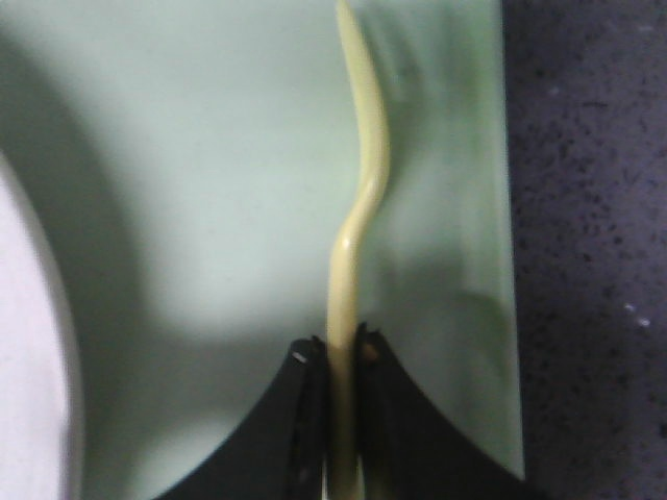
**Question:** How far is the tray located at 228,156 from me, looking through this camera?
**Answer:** 13 cm, roughly.

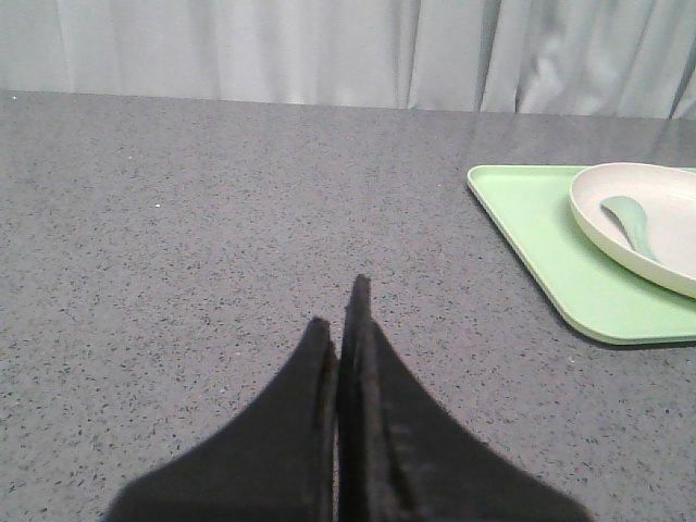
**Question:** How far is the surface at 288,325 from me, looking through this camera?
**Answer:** 36 cm, roughly.

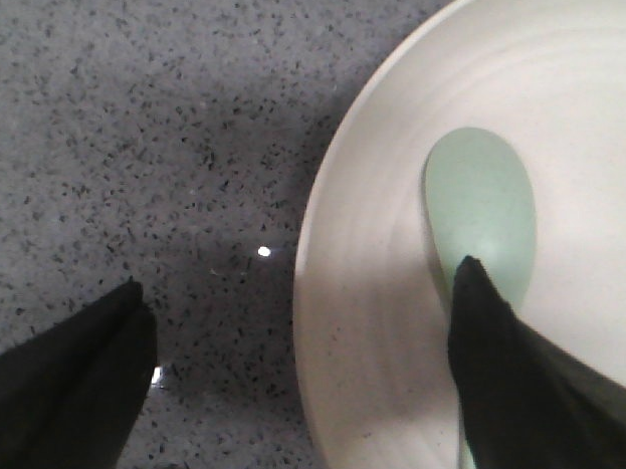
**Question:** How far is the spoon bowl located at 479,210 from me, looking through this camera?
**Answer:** 16 cm, roughly.

